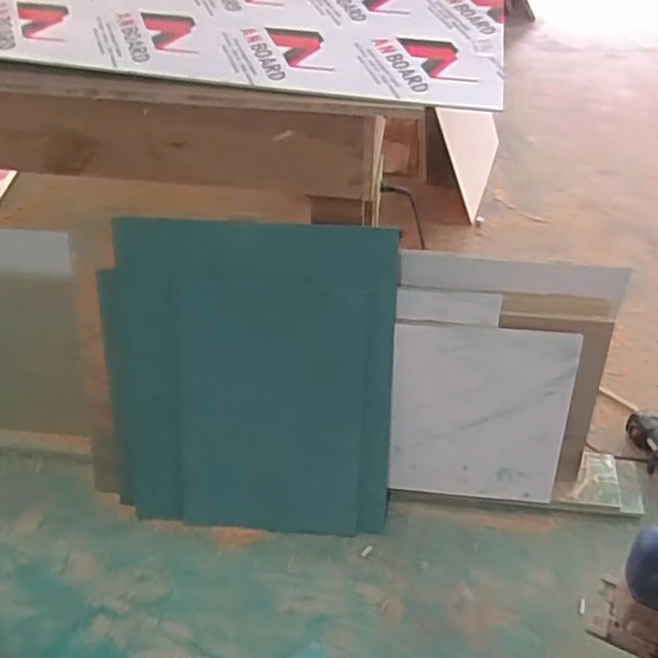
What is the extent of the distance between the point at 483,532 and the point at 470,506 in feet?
0.19

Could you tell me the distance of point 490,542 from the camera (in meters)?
1.37

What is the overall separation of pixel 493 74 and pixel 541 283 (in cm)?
41.1

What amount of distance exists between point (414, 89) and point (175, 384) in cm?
74.1

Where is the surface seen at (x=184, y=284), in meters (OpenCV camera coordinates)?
(-0.282, -0.086, 1.247)

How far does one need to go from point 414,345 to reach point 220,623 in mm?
672

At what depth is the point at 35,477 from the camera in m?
1.45

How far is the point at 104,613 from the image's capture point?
1.27 meters

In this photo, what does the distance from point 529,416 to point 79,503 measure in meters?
0.98

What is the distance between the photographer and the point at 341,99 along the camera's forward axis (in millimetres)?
998

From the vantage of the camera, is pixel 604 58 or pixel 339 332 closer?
pixel 339 332

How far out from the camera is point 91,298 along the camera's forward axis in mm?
1265

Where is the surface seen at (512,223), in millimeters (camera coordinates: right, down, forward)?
(559, -323, 1949)

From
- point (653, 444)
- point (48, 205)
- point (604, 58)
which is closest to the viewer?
point (653, 444)

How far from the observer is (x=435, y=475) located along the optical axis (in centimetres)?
135.0

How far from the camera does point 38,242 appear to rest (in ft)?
4.28

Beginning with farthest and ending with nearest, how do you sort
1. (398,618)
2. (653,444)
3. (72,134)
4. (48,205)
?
1. (48,205)
2. (653,444)
3. (398,618)
4. (72,134)

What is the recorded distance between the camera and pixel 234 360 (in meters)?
1.31

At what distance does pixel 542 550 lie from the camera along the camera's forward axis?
1.36 meters

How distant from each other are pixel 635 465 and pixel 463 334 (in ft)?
1.84

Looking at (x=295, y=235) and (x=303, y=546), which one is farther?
(x=303, y=546)

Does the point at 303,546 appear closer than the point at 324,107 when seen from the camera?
No

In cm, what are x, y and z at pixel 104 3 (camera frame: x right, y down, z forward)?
(-40.4, -58.4, 114.8)
